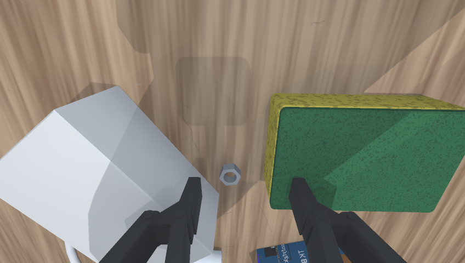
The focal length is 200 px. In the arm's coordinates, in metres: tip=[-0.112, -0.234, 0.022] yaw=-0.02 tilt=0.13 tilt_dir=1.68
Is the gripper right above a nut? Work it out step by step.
Nut: at (230, 178)
Spot straight below the gripper: (243, 153)
Offset right in the image: about -0.012 m
Offset up in the image: about -0.023 m
Image right, in the arm's axes = (cos(yaw), sin(yaw)) = (cos(-0.02), sin(-0.02)) = (1.000, -0.020)
Image up, in the arm's axes = (-sin(yaw), cos(yaw)) = (0.020, 1.000)
Move = offset right * image right + offset up * image up = -0.012 * (1.000, -0.020) + (-0.023) * (0.020, 1.000) = (-0.012, -0.023) m
Goal = tip + move = (-0.112, -0.234) + (-0.012, -0.023) = (-0.124, -0.257) m
Distance to move = sqrt((-0.012)^2 + (-0.023)^2) = 0.026 m
Lined up (within 0.02 m)? 0.026 >= 0.02, so no
